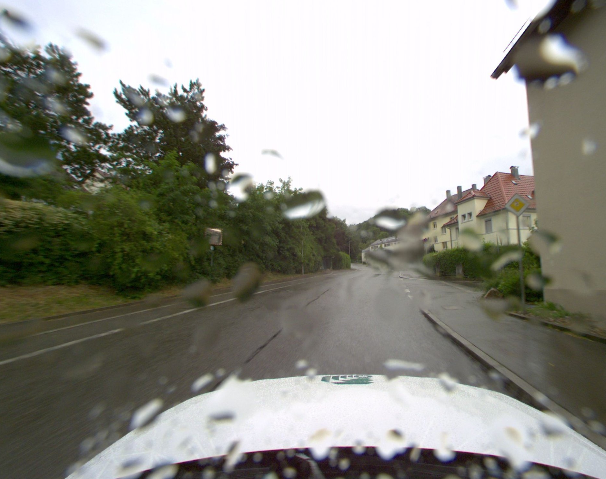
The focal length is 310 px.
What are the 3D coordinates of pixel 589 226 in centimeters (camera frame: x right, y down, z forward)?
(572, -27, 559)

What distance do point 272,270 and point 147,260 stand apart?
1452cm

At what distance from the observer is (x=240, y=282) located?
66.5ft

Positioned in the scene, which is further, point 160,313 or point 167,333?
point 160,313

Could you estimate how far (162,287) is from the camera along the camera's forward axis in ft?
47.6

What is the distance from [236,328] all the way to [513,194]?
705 centimetres

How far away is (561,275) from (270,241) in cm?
1873

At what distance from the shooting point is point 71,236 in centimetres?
1149

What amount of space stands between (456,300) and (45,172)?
15.6 m

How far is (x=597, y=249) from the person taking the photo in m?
5.41

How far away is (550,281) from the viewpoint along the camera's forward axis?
21.9 ft

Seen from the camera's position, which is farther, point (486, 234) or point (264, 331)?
point (486, 234)

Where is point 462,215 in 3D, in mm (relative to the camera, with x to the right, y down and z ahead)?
(17420, -2545, 32213)

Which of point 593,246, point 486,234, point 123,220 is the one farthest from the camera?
point 486,234

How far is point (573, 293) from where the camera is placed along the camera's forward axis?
6003 millimetres

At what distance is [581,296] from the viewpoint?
18.9 ft

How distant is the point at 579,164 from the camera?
5.87 meters

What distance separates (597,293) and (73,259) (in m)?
14.9

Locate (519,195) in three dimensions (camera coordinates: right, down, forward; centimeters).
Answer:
(503, -102, 673)

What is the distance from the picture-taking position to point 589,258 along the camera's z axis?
5.60m

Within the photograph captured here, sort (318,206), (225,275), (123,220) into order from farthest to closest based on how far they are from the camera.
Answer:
(318,206)
(225,275)
(123,220)

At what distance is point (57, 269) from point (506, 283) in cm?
1420

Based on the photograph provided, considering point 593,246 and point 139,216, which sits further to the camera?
point 139,216
